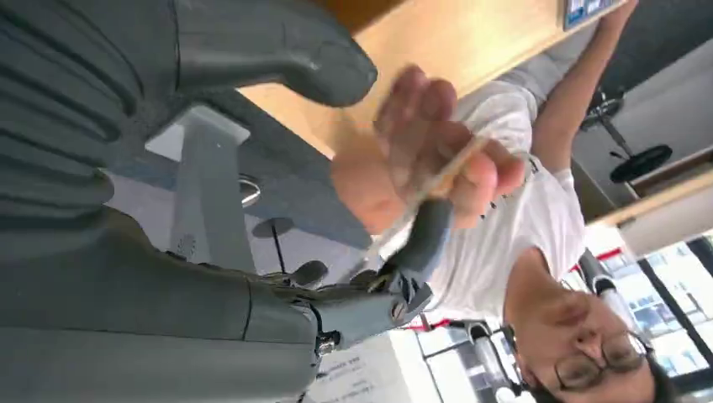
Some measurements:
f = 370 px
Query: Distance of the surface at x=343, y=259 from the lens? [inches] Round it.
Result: 150
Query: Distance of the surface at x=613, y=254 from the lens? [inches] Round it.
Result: 125
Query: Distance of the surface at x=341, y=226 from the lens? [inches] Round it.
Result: 116
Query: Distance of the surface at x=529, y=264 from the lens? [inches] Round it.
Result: 27
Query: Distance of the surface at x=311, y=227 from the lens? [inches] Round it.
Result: 109
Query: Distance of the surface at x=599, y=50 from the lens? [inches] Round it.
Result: 31
